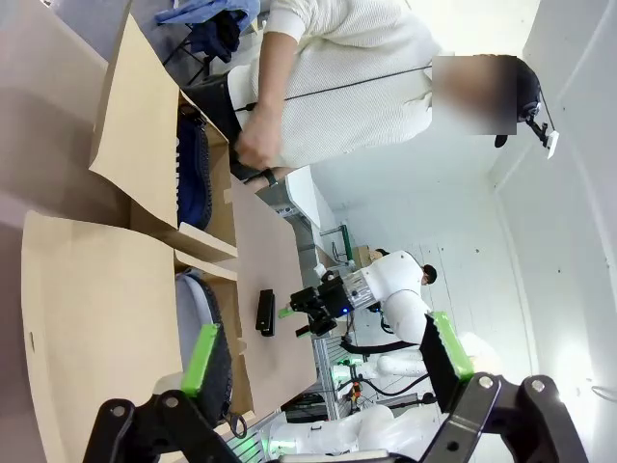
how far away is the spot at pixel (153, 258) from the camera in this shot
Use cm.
I'd say 36.3 centimeters.
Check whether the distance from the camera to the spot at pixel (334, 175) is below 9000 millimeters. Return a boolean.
True
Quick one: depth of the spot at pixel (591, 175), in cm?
Around 197.3 centimeters.
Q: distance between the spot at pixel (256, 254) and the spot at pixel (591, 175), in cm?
About 253.3 centimeters.
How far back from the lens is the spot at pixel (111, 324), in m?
0.284 meters.
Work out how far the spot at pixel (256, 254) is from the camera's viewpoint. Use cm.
Its depth is about 92.3 centimeters.
